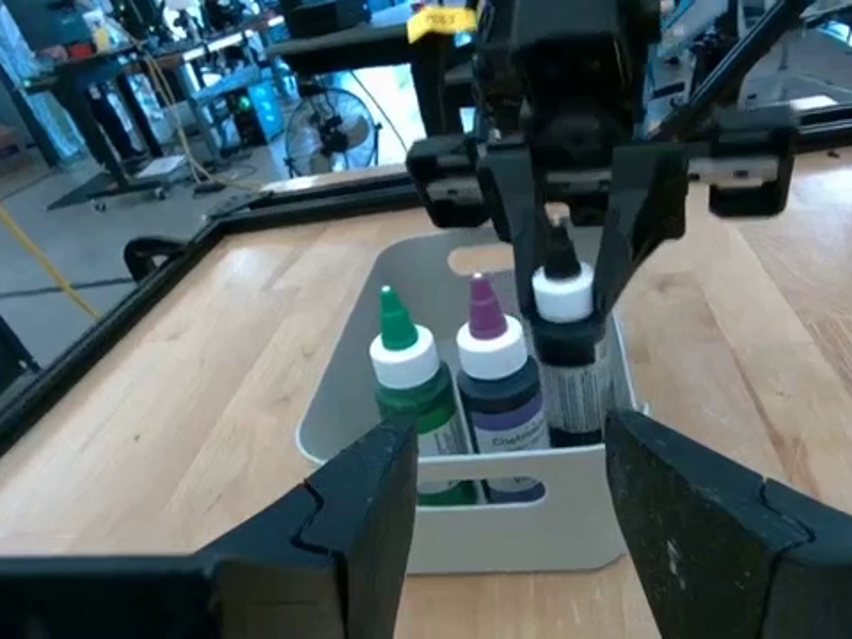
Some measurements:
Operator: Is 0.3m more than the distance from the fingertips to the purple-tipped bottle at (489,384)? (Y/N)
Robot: Y
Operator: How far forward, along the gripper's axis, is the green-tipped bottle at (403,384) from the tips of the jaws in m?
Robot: Still 0.108m.
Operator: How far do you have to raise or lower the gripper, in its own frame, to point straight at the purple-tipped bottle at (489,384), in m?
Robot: You'd move 0.044m down.
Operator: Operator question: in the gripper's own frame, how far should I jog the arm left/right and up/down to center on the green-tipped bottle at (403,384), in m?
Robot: Shift 0.030m left and 0.043m down.
